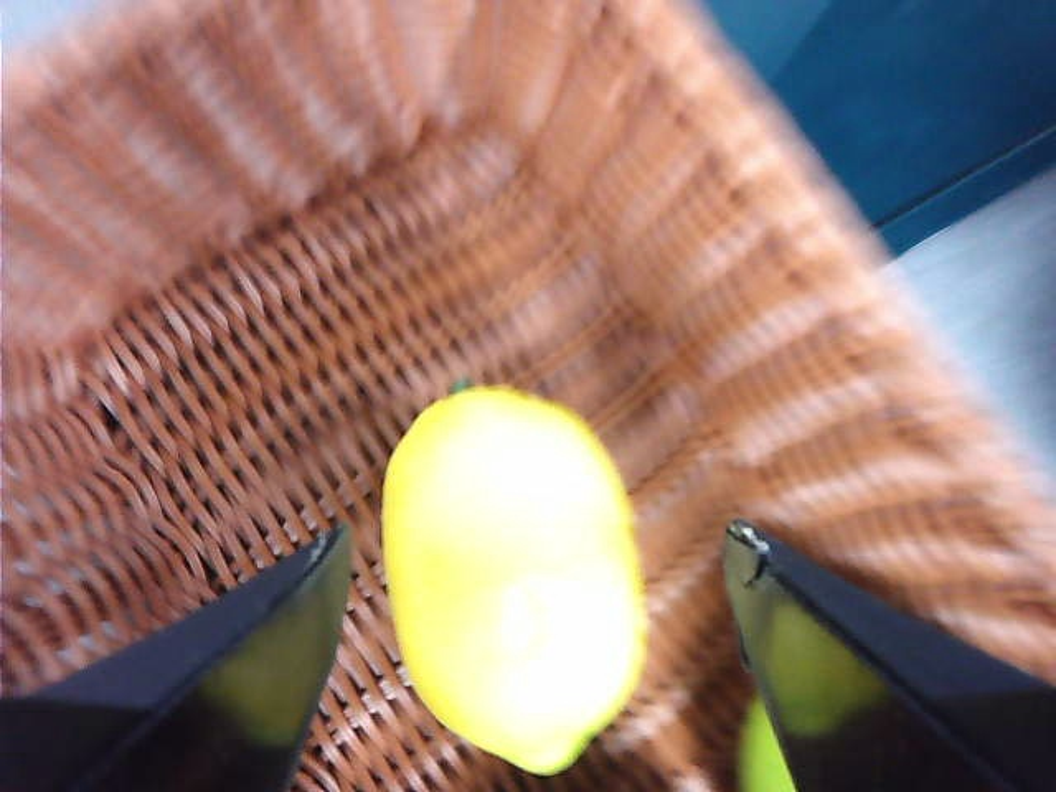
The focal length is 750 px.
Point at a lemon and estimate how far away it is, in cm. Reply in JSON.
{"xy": [545, 499], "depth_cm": 15.0}
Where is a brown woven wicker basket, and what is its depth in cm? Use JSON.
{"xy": [291, 215], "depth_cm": 20.8}
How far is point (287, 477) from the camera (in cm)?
19.7
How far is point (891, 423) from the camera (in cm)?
16.3
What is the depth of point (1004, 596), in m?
0.162
